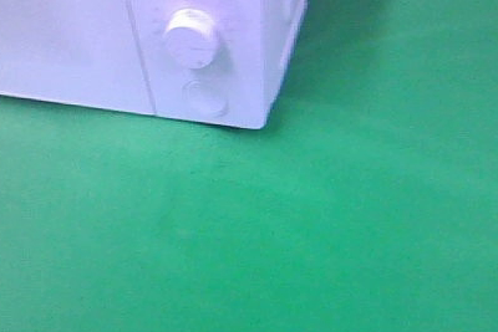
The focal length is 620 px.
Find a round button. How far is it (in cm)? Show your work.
Pixel: (192, 41)
Opposite edges: (179, 65), (205, 12)
Apparent span = √((205 - 179)² + (65 - 12)²) = 59 px
Real span ≈ 4.2 cm
Depth = focal length · real span / apparent span = 620 · 4.2 / 59 = 44.1 cm
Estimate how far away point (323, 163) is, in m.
0.495
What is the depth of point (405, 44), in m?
0.562
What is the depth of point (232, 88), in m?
0.470
